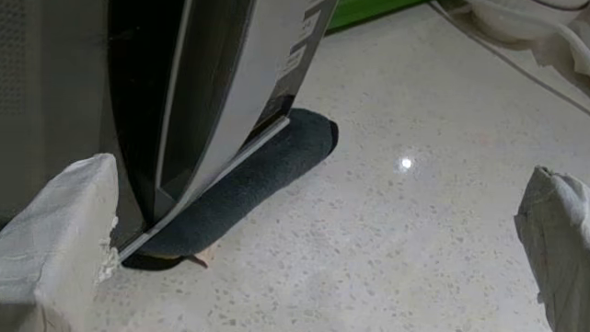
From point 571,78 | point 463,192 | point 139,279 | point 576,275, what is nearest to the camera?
point 576,275

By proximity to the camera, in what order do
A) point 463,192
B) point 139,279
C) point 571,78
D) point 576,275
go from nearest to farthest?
point 576,275, point 139,279, point 463,192, point 571,78

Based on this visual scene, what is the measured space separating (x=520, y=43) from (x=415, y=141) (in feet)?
0.675

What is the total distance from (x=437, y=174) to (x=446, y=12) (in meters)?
0.218

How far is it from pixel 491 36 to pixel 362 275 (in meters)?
0.324

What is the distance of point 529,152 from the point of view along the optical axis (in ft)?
1.530

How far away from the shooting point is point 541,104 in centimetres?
51.7

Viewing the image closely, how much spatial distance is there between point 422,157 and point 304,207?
0.362ft

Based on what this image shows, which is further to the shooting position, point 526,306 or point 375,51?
point 375,51

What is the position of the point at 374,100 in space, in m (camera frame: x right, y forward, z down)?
(0.058, 0.446, -0.048)

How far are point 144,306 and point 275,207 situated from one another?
0.102 meters

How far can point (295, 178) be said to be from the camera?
0.348 meters

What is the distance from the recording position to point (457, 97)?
0.484 m

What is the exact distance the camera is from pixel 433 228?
0.375m

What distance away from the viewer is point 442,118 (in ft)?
1.504

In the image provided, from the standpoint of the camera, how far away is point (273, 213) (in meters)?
0.342

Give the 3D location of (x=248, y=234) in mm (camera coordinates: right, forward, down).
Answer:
(-27, 326, 38)

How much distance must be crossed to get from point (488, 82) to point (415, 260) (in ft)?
0.734

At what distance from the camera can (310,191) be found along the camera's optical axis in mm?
364

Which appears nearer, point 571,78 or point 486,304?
point 486,304

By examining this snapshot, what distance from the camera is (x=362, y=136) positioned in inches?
16.32

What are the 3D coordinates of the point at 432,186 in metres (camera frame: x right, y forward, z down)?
(0.091, 0.402, 0.014)
